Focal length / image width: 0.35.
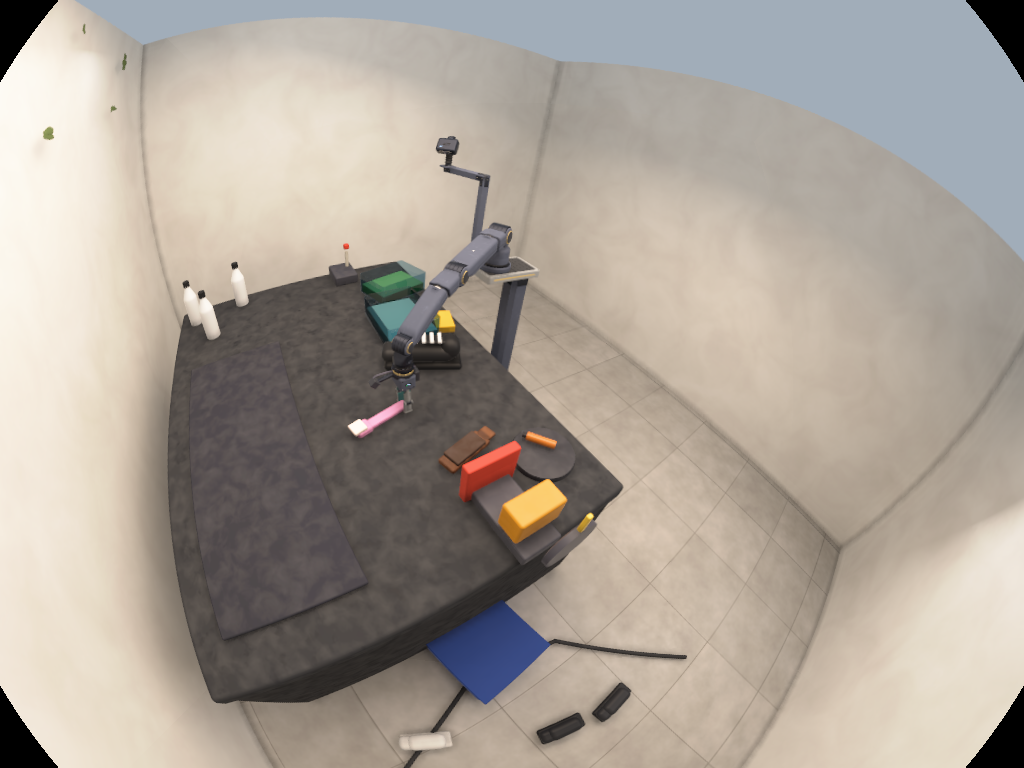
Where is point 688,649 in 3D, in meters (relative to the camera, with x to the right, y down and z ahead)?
(0.817, 1.229, 1.196)

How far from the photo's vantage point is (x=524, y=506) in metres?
0.757

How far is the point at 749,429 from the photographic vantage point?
2.178 meters

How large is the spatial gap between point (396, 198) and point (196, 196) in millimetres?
1527

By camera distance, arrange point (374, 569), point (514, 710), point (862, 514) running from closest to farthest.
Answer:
point (374, 569) < point (514, 710) < point (862, 514)

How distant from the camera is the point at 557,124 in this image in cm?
261.7

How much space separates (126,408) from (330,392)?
102.5 centimetres

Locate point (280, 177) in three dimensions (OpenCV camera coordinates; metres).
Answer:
(-1.552, -1.384, 1.769)

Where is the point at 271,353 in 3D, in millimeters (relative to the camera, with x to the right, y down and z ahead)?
(-913, -116, 1146)

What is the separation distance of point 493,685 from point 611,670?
22.03 inches

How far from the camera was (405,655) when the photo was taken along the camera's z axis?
93.8cm

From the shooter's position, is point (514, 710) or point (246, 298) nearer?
point (514, 710)

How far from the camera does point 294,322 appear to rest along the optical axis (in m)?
1.329

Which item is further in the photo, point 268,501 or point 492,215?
point 492,215

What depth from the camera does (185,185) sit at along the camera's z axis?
133.5 centimetres

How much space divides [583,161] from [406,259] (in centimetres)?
173.3

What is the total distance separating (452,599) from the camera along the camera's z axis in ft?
2.268

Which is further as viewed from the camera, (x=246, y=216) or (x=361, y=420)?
(x=246, y=216)

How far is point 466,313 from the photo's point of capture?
2.967m

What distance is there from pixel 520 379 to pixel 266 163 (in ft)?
7.625

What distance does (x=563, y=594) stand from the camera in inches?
54.44

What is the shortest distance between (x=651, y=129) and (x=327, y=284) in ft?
7.884

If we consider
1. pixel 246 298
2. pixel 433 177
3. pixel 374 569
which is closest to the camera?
pixel 374 569
